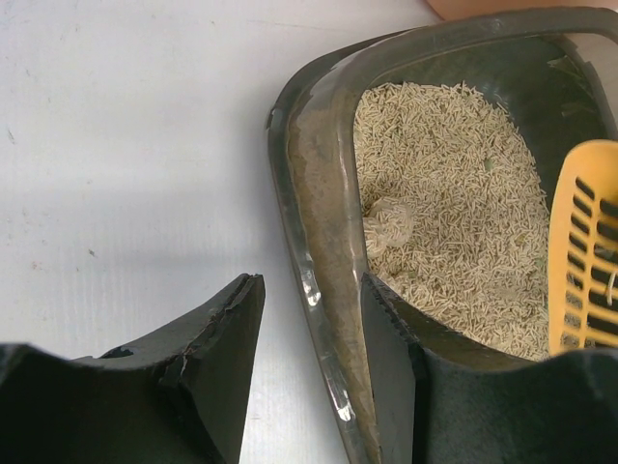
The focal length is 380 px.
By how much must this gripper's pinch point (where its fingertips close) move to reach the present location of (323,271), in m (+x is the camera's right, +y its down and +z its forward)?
(0.008, 0.002, 0.062)

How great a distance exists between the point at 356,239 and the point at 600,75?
21.9 cm

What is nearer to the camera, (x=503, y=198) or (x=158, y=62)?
(x=158, y=62)

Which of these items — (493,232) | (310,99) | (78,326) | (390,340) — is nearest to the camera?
(390,340)

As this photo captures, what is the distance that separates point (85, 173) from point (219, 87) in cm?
11.0

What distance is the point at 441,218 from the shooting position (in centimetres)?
30.3

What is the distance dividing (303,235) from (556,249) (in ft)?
0.407

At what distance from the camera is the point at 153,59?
0.874 feet

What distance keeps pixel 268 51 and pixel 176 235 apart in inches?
6.07

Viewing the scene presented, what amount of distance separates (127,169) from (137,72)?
6.9cm

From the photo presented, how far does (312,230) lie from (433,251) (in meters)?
0.125

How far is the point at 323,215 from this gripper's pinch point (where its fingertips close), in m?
0.063

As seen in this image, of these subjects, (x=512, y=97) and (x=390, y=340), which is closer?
(x=390, y=340)

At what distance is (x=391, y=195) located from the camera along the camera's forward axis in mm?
292

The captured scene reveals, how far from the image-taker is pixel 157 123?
0.868 ft

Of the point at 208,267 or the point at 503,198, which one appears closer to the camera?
the point at 208,267

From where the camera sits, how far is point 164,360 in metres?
0.066

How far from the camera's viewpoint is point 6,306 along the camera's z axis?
0.238 m

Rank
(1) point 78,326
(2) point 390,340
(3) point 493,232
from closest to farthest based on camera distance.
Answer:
1. (2) point 390,340
2. (1) point 78,326
3. (3) point 493,232

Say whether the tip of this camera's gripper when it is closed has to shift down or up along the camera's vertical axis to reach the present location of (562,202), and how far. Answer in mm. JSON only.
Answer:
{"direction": "up", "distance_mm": 32}

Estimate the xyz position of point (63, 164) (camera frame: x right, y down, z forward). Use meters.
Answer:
(-0.164, -0.047, 0.250)

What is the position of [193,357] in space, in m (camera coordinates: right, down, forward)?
(-0.022, 0.023, 0.071)

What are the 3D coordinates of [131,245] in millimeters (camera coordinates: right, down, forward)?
(-121, 6, 256)

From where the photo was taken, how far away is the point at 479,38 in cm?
19.9

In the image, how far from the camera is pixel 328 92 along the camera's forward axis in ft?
0.618

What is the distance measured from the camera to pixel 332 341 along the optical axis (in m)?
0.217

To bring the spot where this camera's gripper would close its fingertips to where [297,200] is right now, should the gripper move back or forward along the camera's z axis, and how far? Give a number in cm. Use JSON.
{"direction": "forward", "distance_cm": 6.9}
